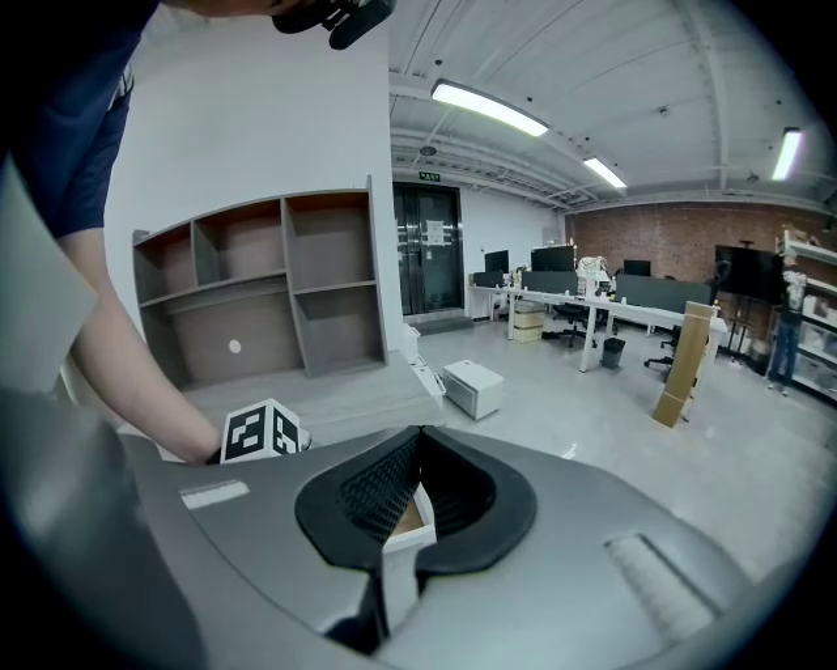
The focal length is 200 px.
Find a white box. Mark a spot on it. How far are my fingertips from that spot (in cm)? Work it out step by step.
Where the fingertips would meet: pixel (411, 423), depth: about 10.7 cm
White box: pixel (472, 386), depth: about 124.6 cm
Ahead = object depth - fingertip depth = 124.6 - 10.7 = 113.9 cm
Right of the fingertips: about 32.9 cm
Down from the fingertips: about 31.1 cm
Total distance = sqrt(ahead^2 + right^2 + down^2) = sqrt(113.9^2 + 32.9^2 + 31.1^2) = 122.6 cm
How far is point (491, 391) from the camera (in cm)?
125.5
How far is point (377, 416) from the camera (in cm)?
38.3
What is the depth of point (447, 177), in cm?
277.6
